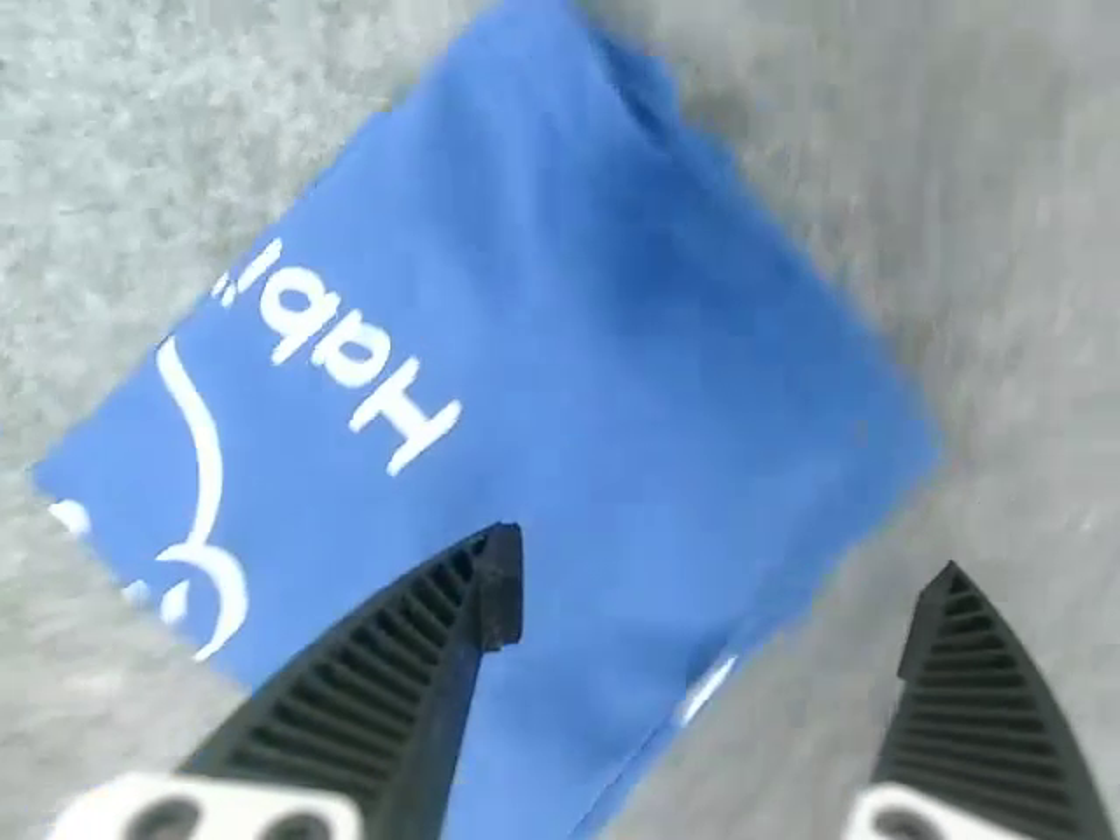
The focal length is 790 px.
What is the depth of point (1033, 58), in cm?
17.5
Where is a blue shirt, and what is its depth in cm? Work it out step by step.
Pixel: (578, 350)
Opposite edges: (280, 219), (736, 659)
Apparent size = sqrt((736 - 280)^2 + (659 - 219)^2) = 634 px
Physical size: about 15.7 cm
Depth = focal length * physical size / apparent size = 790 * 15.7 / 634 = 19.6 cm
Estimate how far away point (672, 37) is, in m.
0.178
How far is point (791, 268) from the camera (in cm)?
18.4
